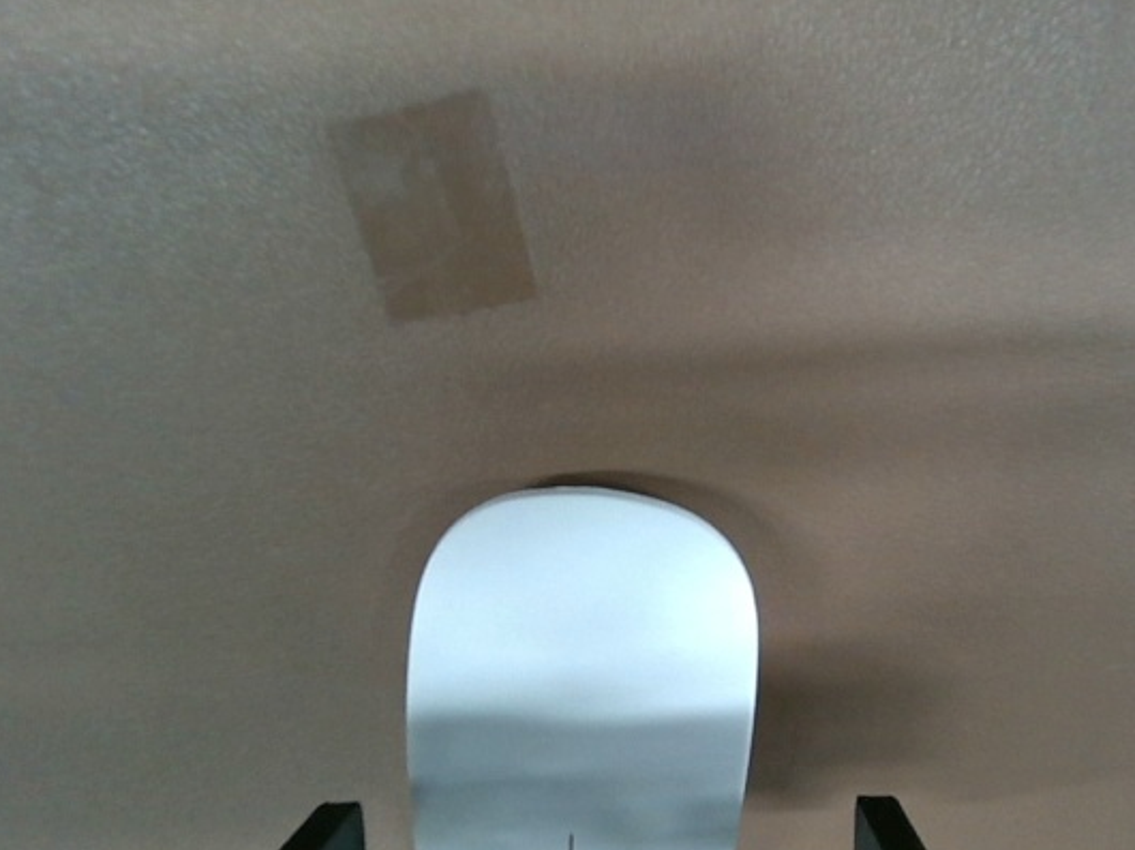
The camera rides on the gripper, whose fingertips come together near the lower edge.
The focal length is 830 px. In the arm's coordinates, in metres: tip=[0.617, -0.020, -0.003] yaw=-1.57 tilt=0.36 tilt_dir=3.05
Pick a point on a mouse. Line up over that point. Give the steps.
Mouse: pixel (585, 636)
Going straight down, the gripper lands at: (614, 815)
Offset right in the picture: about -0.002 m
Offset up in the picture: about 0.045 m
Picture right, in the arm's axes = (cos(yaw), sin(yaw)) = (cos(-1.57), sin(-1.57)) = (0.001, -1.000)
Picture up, in the arm's axes = (-sin(yaw), cos(yaw)) = (1.000, 0.001)
Move = offset right * picture right + offset up * picture up = -0.002 * (0.001, -1.000) + 0.045 * (1.000, 0.001) = (0.045, 0.002) m
Target = tip + move = (0.617, -0.020) + (0.045, 0.002) = (0.662, -0.018) m
Distance to move = sqrt(0.045^2 + 0.002^2) = 0.045 m
Lined up before the move (within 0.02 m)? 0.045 >= 0.02, so no
